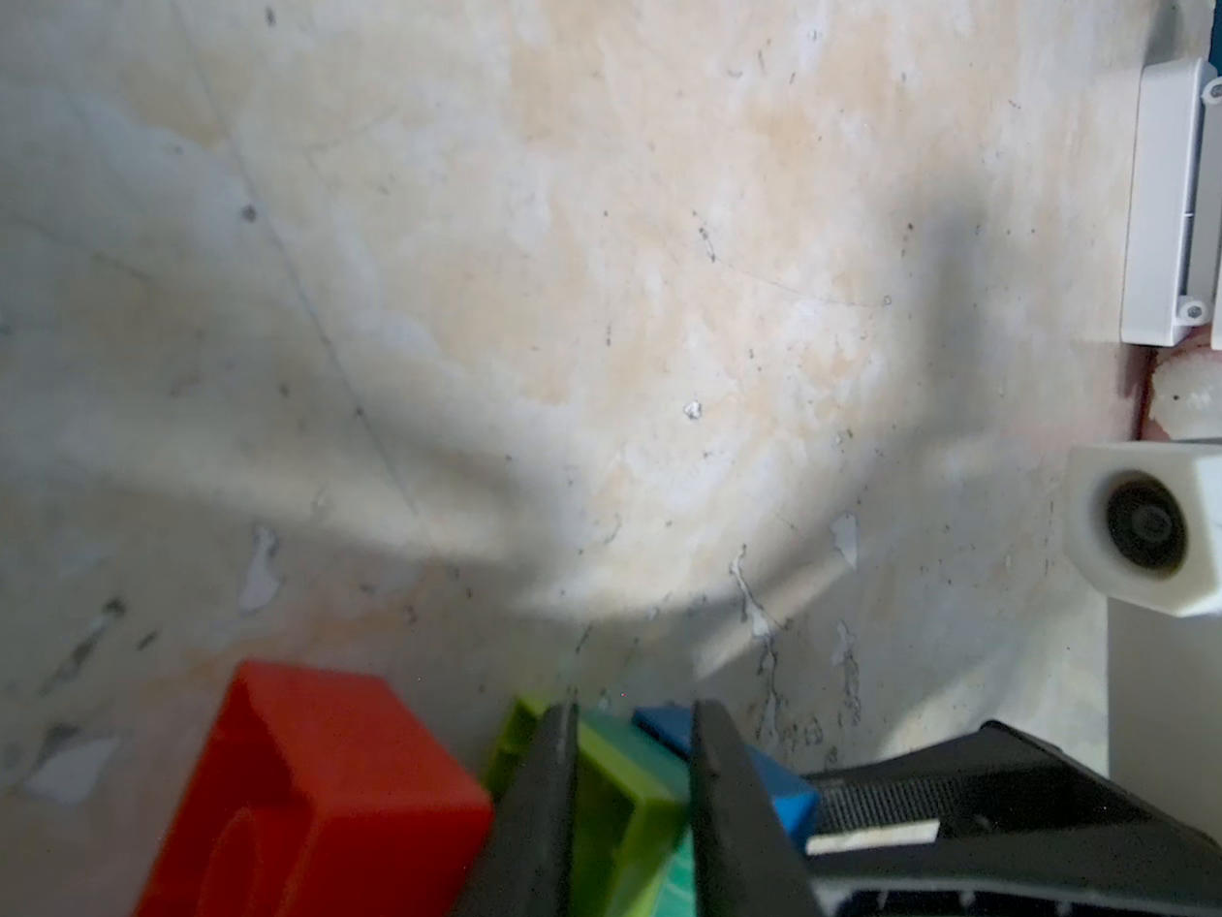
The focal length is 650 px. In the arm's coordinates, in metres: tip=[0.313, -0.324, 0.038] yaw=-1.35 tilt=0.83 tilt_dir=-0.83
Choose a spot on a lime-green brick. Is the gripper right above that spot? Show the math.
Lime-green brick: pixel (611, 789)
Where the gripper would land: (640, 736)
Gap right in the image: about -0.009 m
Gap up in the image: about -0.001 m
Image right, in the arm's axes = (cos(yaw), sin(yaw)) = (cos(-1.35), sin(-1.35)) = (0.219, -0.976)
Image up, in the arm's axes = (-sin(yaw), cos(yaw)) = (0.976, 0.219)
Move = gap right * image right + gap up * image up = -0.009 * (0.219, -0.976) + (-0.001) * (0.976, 0.219) = (-0.003, 0.009) m
New position = tip + move = (0.313, -0.324) + (-0.003, 0.009) = (0.310, -0.315) m
Distance to move = sqrt((-0.003)^2 + 0.009^2) = 0.009 m
Lined up (within 0.02 m)? 0.009 < 0.02, so yes
